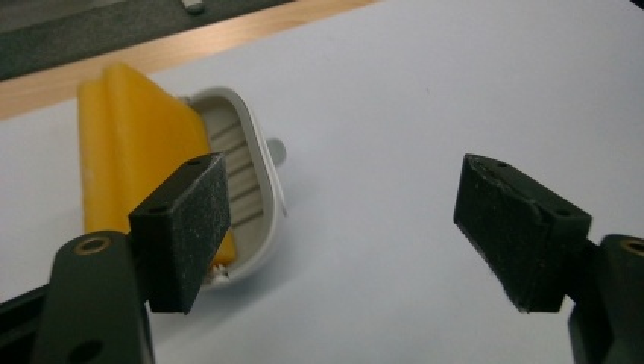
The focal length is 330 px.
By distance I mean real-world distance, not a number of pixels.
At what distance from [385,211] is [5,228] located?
0.25 meters

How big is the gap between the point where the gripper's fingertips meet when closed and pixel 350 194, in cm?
14.6

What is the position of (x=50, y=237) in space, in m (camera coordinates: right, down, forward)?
(-0.175, 0.036, 0.211)

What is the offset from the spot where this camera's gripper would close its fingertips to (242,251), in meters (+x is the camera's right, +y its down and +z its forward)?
(-0.050, 0.044, 0.079)

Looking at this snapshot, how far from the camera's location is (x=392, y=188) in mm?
259

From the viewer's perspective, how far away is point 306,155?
0.869 feet

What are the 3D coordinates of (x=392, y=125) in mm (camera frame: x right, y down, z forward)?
(62, -50, 289)

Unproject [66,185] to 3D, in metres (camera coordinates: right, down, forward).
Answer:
(-0.178, 0.002, 0.228)

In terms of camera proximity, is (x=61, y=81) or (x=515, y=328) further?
(x=61, y=81)

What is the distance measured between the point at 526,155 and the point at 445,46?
0.470 feet

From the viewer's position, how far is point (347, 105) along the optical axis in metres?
0.29

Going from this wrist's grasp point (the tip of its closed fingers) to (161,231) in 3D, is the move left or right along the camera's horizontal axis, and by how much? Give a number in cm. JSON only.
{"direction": "left", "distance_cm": 4.0}

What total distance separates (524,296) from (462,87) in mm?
286

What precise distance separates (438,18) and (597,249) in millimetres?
368

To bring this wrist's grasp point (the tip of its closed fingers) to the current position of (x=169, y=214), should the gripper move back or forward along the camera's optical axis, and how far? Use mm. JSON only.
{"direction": "back", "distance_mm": 37}

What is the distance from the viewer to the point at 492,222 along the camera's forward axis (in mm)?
88

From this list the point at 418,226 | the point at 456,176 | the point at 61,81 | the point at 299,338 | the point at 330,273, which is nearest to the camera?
the point at 299,338

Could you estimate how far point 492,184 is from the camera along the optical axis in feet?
0.29

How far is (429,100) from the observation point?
30.8 cm

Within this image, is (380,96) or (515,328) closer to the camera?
(515,328)

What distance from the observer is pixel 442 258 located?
23.7 centimetres

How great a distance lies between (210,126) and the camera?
0.746 ft

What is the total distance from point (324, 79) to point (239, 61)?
0.08 meters

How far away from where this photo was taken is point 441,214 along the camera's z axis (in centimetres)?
25.3

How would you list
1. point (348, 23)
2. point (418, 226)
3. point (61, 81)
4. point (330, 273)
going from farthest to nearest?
point (348, 23), point (61, 81), point (418, 226), point (330, 273)

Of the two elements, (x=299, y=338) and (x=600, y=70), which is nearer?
(x=299, y=338)

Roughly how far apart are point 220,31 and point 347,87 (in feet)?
0.47
